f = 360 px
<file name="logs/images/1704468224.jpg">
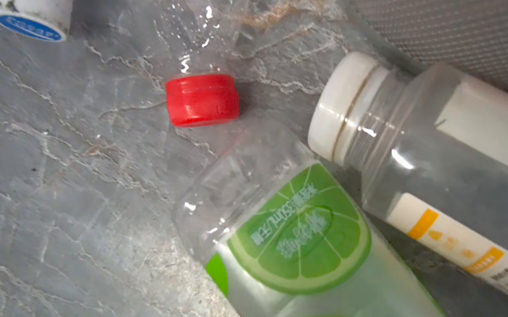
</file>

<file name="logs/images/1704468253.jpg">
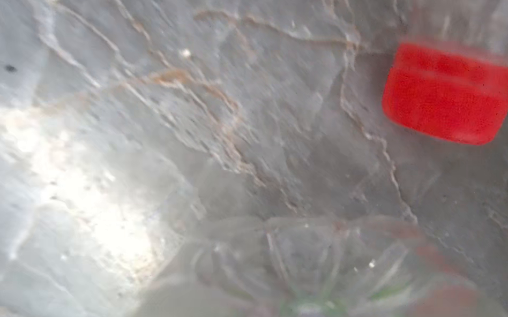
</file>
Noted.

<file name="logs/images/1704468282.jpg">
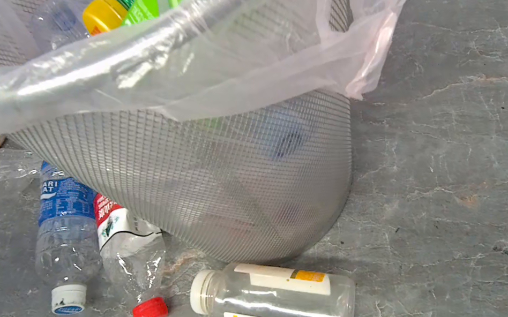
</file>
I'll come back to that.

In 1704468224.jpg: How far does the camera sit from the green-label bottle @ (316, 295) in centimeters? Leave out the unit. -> 11.2
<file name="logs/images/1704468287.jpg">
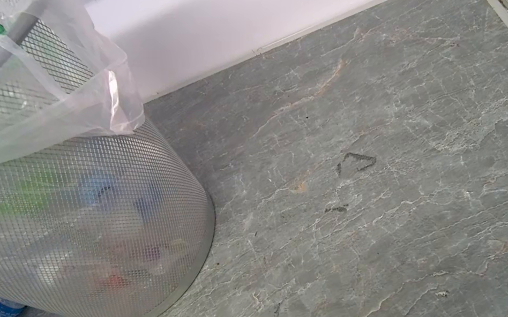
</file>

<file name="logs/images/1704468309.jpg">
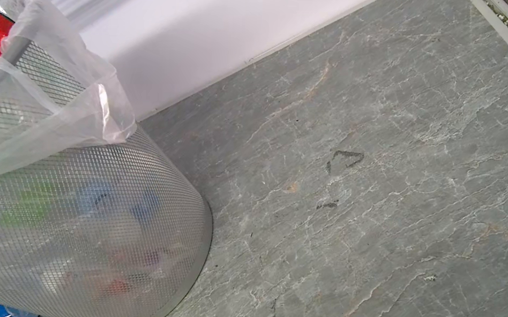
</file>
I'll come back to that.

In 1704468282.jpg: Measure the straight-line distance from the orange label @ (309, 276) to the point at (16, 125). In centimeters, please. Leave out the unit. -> 23.2
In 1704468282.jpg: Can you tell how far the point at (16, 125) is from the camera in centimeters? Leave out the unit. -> 15.4
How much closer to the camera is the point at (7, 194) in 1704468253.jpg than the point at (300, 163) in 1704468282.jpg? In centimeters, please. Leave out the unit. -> 14.8
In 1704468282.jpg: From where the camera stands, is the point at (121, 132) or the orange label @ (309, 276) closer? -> point at (121, 132)
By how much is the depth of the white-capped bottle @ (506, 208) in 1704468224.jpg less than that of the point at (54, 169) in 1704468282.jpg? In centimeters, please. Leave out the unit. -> 36.2
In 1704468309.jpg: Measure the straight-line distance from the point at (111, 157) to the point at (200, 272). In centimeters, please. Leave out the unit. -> 17.9
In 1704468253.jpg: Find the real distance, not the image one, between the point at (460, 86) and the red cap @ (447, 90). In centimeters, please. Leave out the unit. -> 0.3
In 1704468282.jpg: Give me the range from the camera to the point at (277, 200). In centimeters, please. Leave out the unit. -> 27.9
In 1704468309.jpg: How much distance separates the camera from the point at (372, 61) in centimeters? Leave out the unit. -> 53.4
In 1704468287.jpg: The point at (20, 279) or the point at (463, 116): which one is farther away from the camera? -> point at (463, 116)
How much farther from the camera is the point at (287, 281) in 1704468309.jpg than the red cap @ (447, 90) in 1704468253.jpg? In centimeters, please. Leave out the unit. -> 30.7
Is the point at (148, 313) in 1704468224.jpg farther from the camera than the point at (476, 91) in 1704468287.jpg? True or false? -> false
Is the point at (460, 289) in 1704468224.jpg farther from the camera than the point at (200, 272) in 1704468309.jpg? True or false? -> false
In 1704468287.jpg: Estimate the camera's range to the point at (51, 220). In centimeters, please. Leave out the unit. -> 31.1
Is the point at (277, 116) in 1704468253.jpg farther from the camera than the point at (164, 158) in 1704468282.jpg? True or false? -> false
